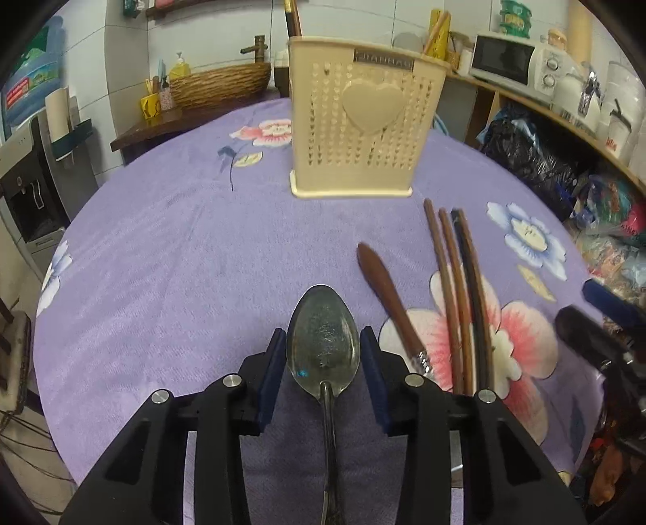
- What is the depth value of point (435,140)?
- About 0.417 m.
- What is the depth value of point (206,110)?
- About 0.605 m.
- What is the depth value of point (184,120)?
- About 0.573 m.
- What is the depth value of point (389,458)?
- About 0.096 m.
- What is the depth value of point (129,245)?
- About 0.181 m.
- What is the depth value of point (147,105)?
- About 0.648 m.
